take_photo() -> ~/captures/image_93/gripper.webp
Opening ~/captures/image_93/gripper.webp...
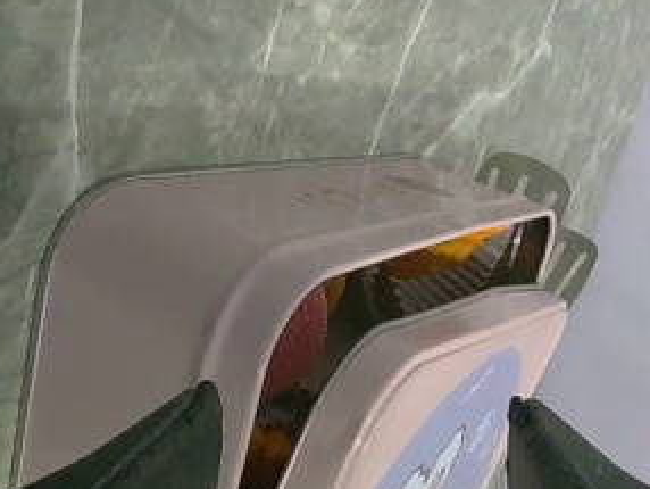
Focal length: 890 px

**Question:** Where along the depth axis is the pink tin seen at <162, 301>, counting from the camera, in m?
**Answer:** From the viewpoint of this photo, the pink tin seen at <162, 301> is 0.175 m away.

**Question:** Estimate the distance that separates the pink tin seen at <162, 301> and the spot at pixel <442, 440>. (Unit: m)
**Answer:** From the pink tin seen at <162, 301> to the spot at pixel <442, 440> it is 0.109 m.

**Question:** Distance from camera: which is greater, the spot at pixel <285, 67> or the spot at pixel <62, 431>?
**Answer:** For the spot at pixel <285, 67> versus the spot at pixel <62, 431>, the deeper object is the spot at pixel <285, 67>.

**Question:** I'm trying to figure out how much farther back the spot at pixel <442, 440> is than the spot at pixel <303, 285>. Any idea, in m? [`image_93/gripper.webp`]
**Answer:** The additional distance from the camera to the spot at pixel <442, 440>, beyond the spot at pixel <303, 285>, is 0.078 m.

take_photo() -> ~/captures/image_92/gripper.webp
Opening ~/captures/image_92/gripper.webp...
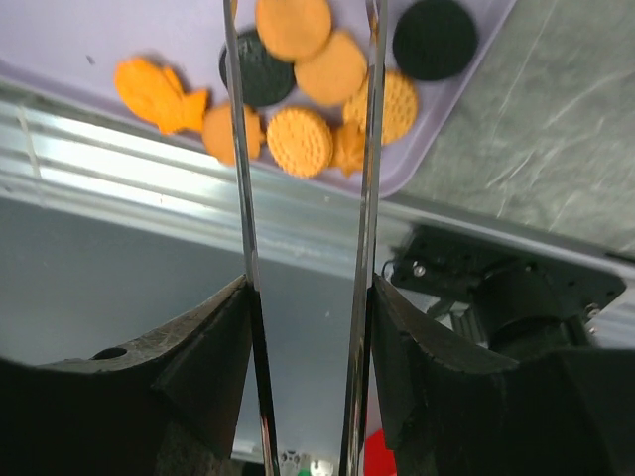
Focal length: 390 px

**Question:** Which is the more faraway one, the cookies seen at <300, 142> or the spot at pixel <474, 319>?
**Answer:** Out of the cookies seen at <300, 142> and the spot at pixel <474, 319>, the one further from the camera is the spot at pixel <474, 319>.

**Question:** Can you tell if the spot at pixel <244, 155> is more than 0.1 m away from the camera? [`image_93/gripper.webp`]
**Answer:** Yes

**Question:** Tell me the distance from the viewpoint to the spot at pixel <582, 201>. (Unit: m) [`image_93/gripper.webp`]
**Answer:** The distance from the camera to the spot at pixel <582, 201> is 0.581 m.

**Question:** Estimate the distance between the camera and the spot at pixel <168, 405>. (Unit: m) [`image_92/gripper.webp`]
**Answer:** The camera is separated from the spot at pixel <168, 405> by 0.068 m.

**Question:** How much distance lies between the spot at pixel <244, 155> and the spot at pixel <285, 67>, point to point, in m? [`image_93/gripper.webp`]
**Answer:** A straight line from the spot at pixel <244, 155> to the spot at pixel <285, 67> would be 0.026 m long.

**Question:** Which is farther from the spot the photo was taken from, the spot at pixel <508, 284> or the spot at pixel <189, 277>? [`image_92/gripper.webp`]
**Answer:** Between the spot at pixel <508, 284> and the spot at pixel <189, 277>, the one lying at greater depth is the spot at pixel <189, 277>.

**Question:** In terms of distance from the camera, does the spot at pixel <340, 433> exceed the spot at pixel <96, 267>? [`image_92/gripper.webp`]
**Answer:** Yes

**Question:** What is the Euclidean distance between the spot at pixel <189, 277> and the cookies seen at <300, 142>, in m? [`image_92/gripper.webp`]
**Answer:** The direct distance between the spot at pixel <189, 277> and the cookies seen at <300, 142> works out to 0.193 m.

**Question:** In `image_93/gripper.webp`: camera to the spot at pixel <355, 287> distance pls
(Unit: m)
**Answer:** Looking through the camera, the spot at pixel <355, 287> is about 0.243 m away.

